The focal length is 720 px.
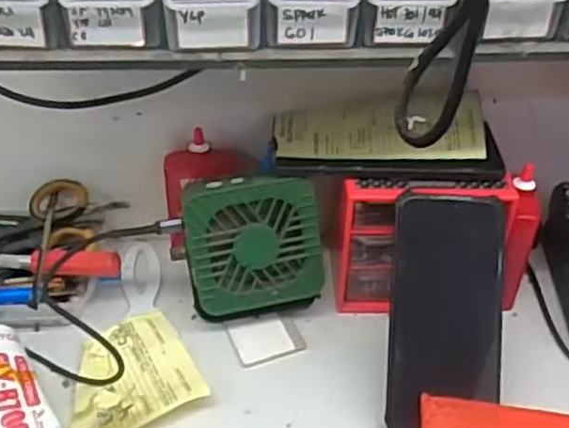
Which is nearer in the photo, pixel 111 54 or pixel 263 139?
pixel 111 54

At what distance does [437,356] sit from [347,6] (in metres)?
0.242

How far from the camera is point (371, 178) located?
52.2cm

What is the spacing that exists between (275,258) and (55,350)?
17.7 centimetres

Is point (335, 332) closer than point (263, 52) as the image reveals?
No

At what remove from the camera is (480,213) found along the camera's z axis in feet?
1.648

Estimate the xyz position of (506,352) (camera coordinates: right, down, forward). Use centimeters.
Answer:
(16.4, 10.2, 52.8)

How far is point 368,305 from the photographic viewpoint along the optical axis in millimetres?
580

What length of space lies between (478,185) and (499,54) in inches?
4.85

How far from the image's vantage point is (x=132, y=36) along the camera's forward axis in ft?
1.326

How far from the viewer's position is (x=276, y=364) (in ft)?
1.758

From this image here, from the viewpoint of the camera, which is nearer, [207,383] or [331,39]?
[331,39]

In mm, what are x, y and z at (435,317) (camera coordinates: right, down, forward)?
(105, 71, 495)

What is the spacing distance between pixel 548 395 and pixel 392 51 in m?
0.266

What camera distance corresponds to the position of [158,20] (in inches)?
15.70

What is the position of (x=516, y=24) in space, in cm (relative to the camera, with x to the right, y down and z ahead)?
(13.7, -11.1, 41.9)

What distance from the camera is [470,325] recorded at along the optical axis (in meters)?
0.494

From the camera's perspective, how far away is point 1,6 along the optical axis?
1.279 feet

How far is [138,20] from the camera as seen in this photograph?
1.309ft

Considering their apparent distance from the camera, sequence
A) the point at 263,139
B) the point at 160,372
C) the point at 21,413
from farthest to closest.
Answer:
the point at 263,139
the point at 160,372
the point at 21,413

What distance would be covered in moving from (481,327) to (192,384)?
0.205 metres

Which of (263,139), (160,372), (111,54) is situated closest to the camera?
(111,54)

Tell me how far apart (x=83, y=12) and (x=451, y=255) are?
286 millimetres
